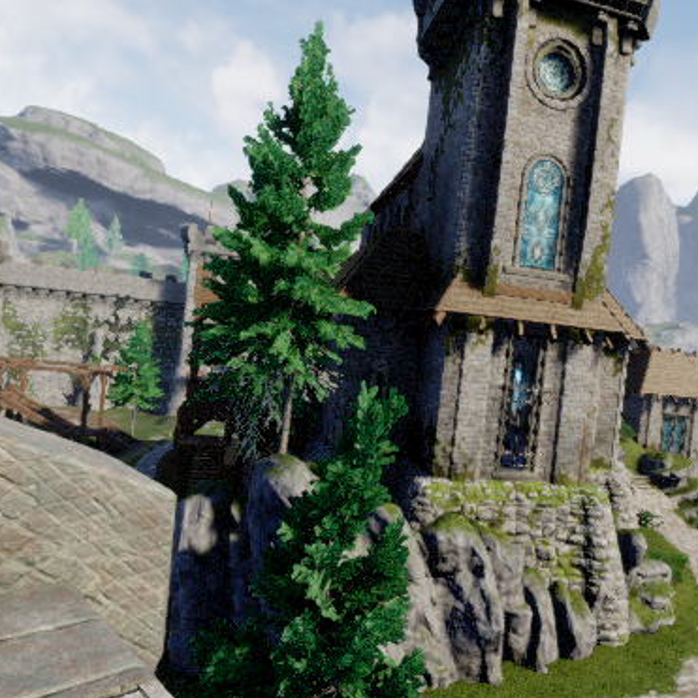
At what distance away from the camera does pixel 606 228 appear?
20.7 m

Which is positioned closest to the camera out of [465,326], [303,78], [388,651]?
[388,651]

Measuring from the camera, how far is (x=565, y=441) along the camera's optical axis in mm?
20368

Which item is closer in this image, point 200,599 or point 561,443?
point 561,443

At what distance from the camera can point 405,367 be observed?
2276cm

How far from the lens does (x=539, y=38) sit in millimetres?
19771

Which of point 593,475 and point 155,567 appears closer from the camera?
point 155,567

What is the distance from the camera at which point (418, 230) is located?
2506 centimetres

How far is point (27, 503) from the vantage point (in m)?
3.87

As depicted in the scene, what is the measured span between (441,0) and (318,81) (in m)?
8.48

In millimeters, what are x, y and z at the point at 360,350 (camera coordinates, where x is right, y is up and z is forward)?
(562, -80, 22480)

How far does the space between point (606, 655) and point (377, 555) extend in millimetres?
15044

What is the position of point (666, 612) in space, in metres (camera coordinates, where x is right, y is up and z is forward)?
(12.19, -10.09, 21.27)

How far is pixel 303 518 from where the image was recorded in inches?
345

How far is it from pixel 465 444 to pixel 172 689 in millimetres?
13134

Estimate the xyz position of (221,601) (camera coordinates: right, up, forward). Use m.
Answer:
(-4.57, -9.40, 23.19)

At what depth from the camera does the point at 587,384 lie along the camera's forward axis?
67.7 feet

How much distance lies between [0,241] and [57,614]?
5909 cm

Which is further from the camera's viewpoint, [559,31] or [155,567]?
[559,31]

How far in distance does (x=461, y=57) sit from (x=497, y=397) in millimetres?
12181

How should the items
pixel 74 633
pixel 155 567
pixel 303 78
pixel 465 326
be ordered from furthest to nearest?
pixel 465 326 > pixel 303 78 > pixel 155 567 > pixel 74 633

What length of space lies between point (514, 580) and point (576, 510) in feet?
11.9

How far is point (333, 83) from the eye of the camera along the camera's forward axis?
58.3 ft
